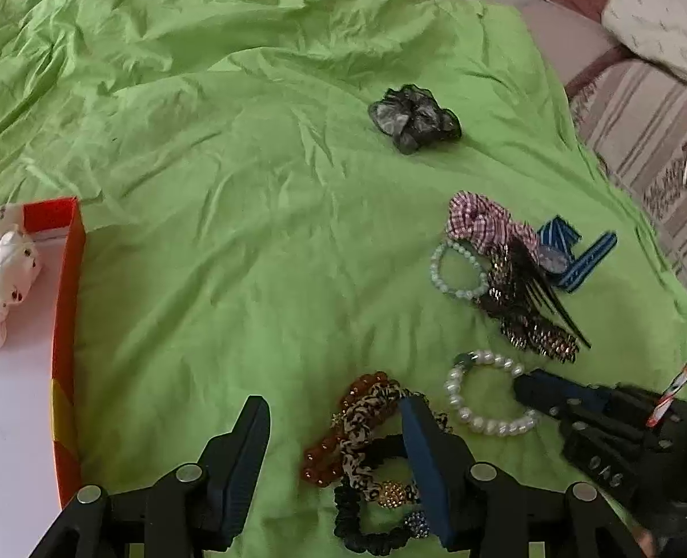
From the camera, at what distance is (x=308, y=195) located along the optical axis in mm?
245

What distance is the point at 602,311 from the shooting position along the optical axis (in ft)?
0.882

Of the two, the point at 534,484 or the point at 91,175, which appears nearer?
the point at 534,484

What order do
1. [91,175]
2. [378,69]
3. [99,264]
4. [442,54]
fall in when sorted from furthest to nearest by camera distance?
1. [442,54]
2. [378,69]
3. [91,175]
4. [99,264]

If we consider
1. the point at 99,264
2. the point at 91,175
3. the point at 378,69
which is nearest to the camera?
the point at 99,264

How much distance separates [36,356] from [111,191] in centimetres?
12.8

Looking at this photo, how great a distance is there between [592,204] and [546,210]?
117 millimetres

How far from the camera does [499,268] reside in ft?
0.743

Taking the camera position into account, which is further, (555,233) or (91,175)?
(555,233)

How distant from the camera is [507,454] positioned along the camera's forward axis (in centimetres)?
16.1

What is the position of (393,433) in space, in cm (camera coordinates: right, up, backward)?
(2.4, -7.3, -15.6)

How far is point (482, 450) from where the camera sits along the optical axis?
160mm

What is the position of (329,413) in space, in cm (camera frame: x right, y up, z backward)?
(-0.6, -6.0, -15.0)

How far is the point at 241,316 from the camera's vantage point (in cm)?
16.7

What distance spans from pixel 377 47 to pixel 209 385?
41.9 cm

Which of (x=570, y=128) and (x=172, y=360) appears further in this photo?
(x=570, y=128)

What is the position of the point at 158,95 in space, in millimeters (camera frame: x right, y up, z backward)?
(-175, 183, -272)

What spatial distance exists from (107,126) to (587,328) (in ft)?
1.480

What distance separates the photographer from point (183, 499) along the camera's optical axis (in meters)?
0.058

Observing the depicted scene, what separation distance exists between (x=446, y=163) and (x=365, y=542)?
1.129 ft

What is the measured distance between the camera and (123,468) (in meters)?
0.106

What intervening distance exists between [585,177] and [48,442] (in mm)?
601

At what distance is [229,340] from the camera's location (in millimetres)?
157
